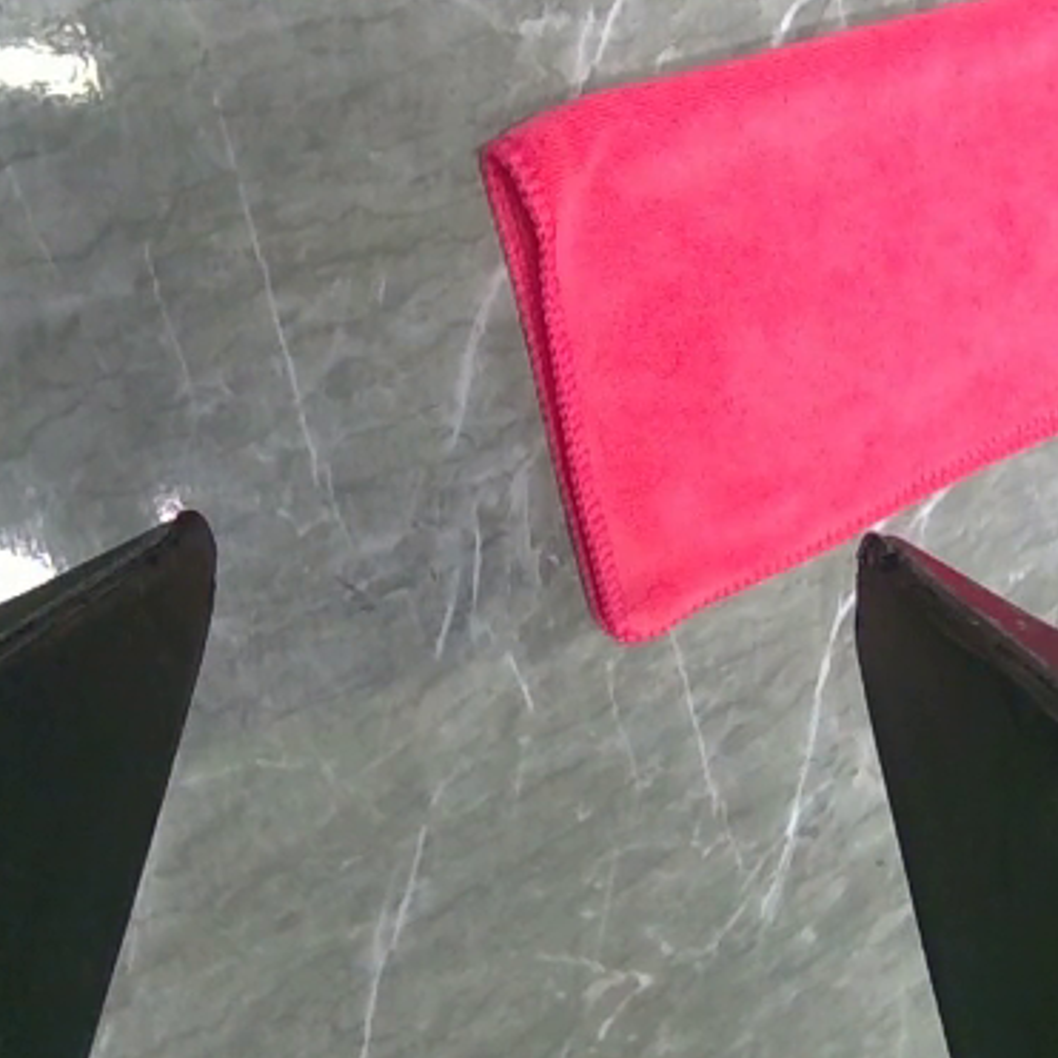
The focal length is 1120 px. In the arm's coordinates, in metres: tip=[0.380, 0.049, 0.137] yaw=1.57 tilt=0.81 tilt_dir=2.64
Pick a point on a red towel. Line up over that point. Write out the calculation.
Red towel: at (842, 269)
Going straight down, the gripper lands at: (312, 402)
Error right in the picture: about 0.147 m
Error up in the picture: about 0.029 m
Picture right, in the arm's axes = (cos(yaw), sin(yaw)) = (cos(1.57), sin(1.57)) = (0.001, 1.000)
Picture up, in the arm's axes = (-sin(yaw), cos(yaw)) = (-1.000, 0.001)
Move = error right * picture right + error up * picture up = 0.147 * (0.001, 1.000) + 0.029 * (-1.000, 0.001) = (-0.029, 0.147) m
New position = tip + move = (0.380, 0.049) + (-0.029, 0.147) = (0.351, 0.196) m
Distance to move = sqrt((-0.029)^2 + 0.147^2) = 0.150 m
Already lined up (within 0.02 m)? 0.150 >= 0.02, so no
